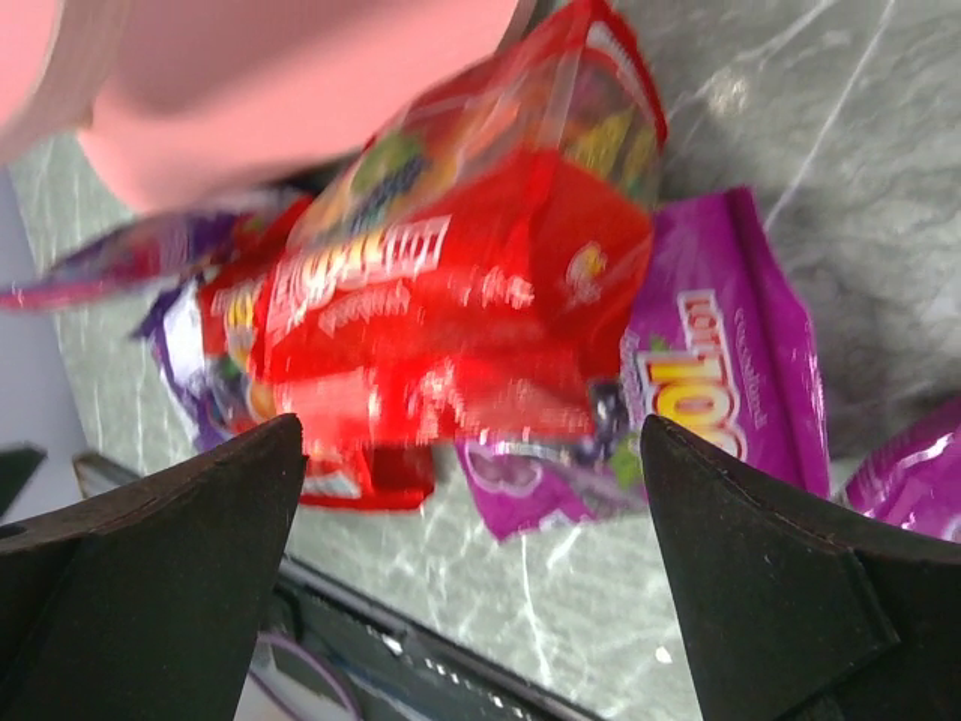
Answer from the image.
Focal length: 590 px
Input: Distance between end-effector fingertips and the magenta grape bag @ [718, 356], in cm? Roughly is fine.
Output: approximately 10 cm
